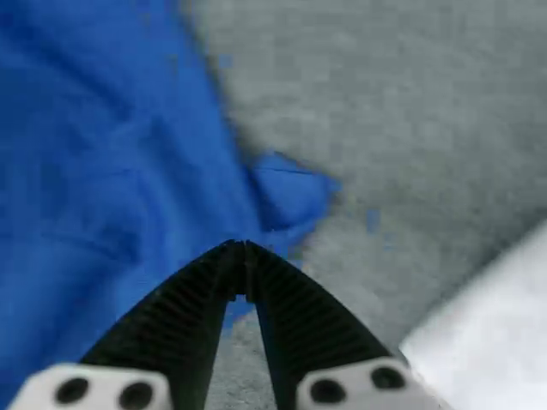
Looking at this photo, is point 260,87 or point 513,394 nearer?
point 260,87

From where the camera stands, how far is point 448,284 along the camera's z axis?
0.23 metres

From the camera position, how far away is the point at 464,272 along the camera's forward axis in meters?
0.23

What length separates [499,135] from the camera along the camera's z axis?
195 millimetres

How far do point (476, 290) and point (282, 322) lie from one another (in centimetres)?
17.7

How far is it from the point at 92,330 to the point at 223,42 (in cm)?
18.0

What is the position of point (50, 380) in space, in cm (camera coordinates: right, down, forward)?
(-4.2, 3.3, 7.4)

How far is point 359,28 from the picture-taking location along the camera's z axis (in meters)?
0.18

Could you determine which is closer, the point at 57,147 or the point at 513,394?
the point at 57,147

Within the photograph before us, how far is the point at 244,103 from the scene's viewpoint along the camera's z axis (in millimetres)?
191

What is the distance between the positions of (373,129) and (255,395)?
19.3cm

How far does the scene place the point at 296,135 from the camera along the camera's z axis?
7.73 inches

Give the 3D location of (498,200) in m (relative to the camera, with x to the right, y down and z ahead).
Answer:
(0.119, -0.003, 0.208)

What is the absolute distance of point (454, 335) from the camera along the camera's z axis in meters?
0.24

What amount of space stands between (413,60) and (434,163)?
2.07 inches

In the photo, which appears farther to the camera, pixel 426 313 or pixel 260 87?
pixel 426 313

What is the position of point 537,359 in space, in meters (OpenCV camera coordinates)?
(0.165, 0.097, 0.245)

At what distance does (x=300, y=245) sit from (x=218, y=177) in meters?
0.06

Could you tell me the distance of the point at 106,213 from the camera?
0.21 m

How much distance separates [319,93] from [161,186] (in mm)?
94

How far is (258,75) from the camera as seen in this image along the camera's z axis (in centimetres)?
18.6
